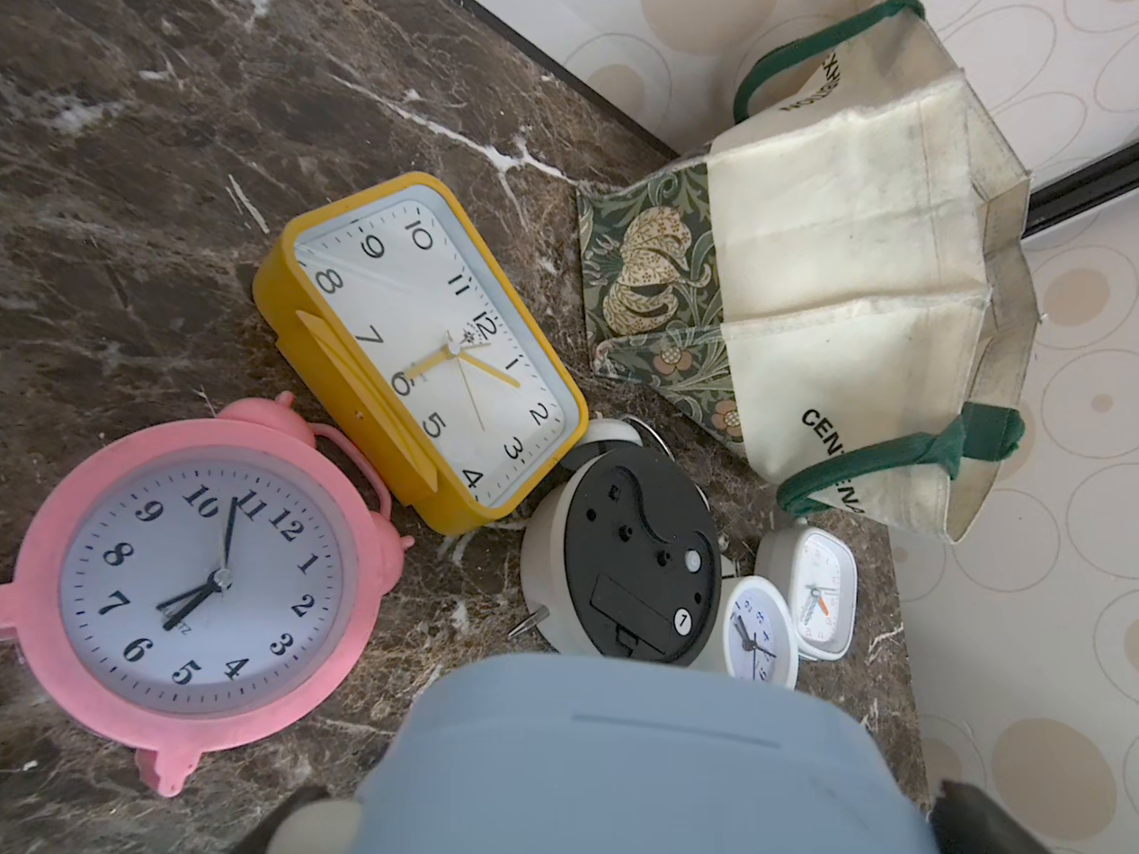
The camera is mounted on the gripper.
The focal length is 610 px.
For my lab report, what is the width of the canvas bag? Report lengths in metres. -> Probably around 0.291 m.
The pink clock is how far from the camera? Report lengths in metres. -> I'd estimate 0.213 m.
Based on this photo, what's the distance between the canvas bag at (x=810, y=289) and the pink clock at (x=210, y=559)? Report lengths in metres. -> Around 0.321 m.
